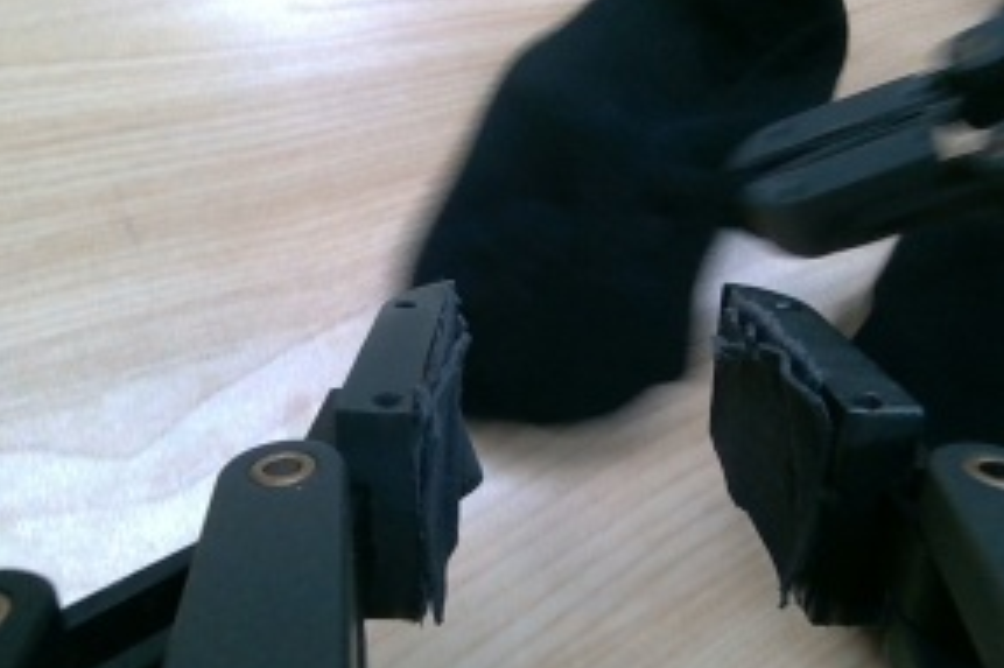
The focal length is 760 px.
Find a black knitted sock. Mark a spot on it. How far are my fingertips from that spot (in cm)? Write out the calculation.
Where the fingertips would meet: at (582, 349), depth ≈ 11.2 cm
Black knitted sock: at (697, 54), depth ≈ 21.4 cm
Ahead = object depth − fingertip depth = 21.4 − 11.2 = 10.2 cm
Right of the fingertips ≈ 4.2 cm
Down from the fingertips ≈ -8.2 cm
Distance = √(ahead² + right² + down²) = √(10.2² + 4.2² + (-8.2)²) = 13.7 cm
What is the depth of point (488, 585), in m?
0.157
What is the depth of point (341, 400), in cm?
7.8
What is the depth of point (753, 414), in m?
0.093
